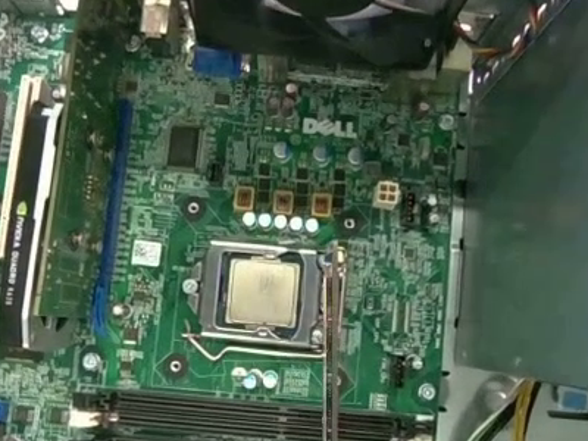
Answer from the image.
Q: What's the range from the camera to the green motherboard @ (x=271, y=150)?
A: Somewhere near 28.8 cm.
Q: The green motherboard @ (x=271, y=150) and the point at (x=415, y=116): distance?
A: 7.2 cm or so.
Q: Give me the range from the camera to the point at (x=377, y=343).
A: It's 27.2 cm away.
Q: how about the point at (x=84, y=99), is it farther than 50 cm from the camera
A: no
